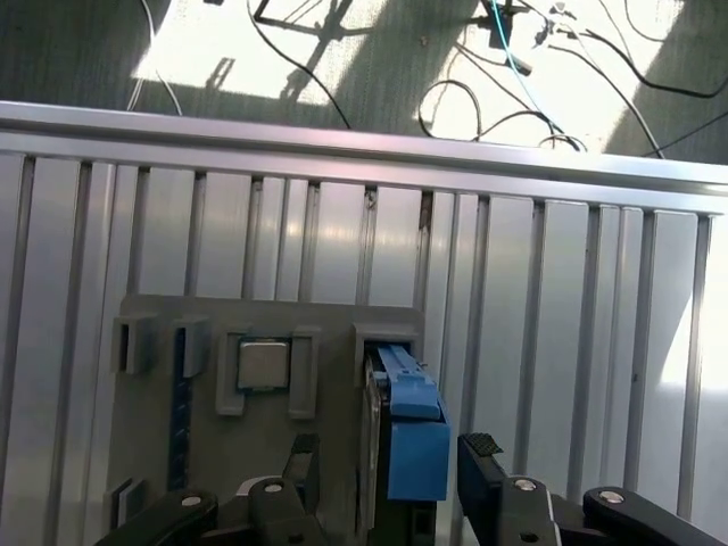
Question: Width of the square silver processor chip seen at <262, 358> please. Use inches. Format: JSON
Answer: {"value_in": 1.3}

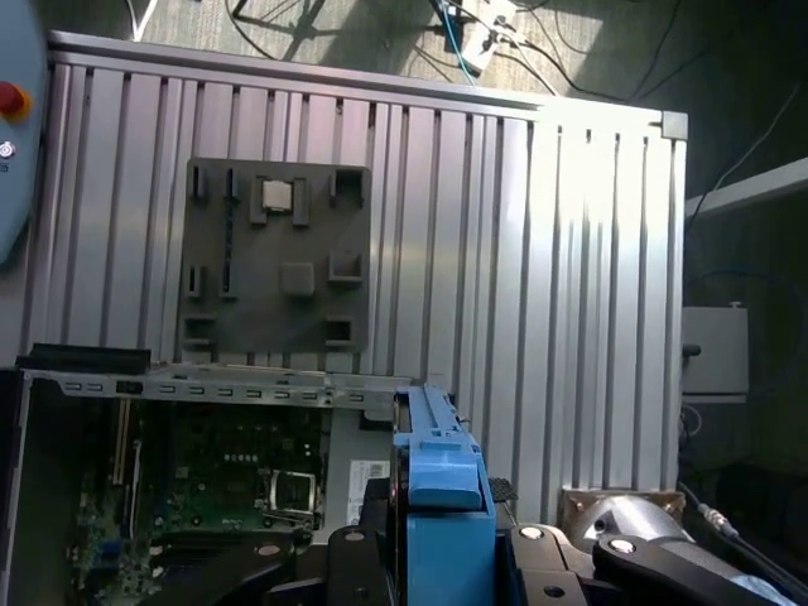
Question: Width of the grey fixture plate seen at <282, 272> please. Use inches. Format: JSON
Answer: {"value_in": 8.1}

